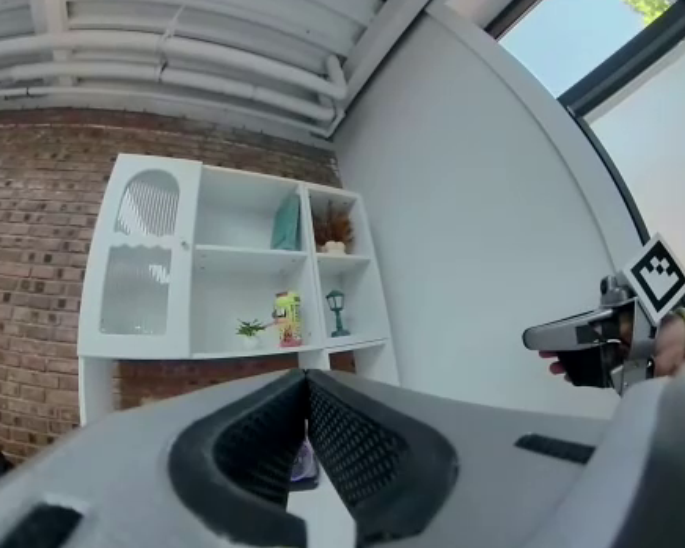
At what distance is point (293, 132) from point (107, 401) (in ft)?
5.727

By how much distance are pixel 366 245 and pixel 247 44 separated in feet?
4.701

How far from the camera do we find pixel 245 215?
99.1cm

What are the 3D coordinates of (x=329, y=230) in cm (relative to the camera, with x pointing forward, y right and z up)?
(100.9, -5.5, 19.0)

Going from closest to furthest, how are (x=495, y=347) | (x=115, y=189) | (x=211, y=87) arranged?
(x=115, y=189)
(x=495, y=347)
(x=211, y=87)

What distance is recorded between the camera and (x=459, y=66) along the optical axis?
2.655 ft

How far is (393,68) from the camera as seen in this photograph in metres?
1.130

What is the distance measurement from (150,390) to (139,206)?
2.169 feet

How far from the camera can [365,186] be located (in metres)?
1.367

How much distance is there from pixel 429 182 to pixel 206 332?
1.114 metres

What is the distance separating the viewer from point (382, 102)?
1228 mm

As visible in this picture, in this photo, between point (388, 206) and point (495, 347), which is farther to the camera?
point (388, 206)

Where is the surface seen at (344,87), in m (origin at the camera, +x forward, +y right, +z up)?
(1.162, 0.047, 1.093)

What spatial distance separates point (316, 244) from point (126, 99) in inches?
54.50

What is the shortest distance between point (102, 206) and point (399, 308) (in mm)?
1238

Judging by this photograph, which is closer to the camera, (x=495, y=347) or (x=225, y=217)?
(x=495, y=347)

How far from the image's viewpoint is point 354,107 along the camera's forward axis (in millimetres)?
1451

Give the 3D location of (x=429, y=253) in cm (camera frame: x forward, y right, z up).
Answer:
(101.8, 38.0, 8.5)

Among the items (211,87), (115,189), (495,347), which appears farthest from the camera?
(211,87)

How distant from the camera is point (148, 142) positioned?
2.889ft

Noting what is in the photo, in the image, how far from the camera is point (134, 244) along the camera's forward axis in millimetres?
510

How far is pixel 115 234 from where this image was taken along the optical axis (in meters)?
0.483
